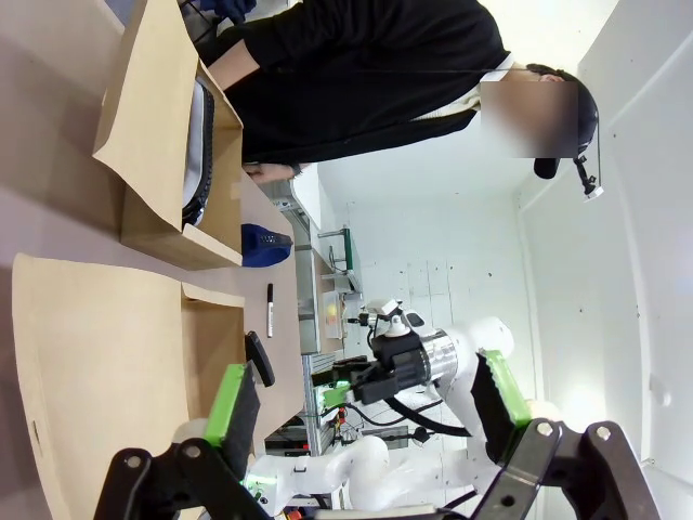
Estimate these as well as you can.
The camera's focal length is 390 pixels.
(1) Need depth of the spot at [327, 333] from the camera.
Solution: 9 ft
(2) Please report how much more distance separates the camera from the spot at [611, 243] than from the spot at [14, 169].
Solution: 6 ft
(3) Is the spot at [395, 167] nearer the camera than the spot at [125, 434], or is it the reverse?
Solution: the spot at [125, 434]
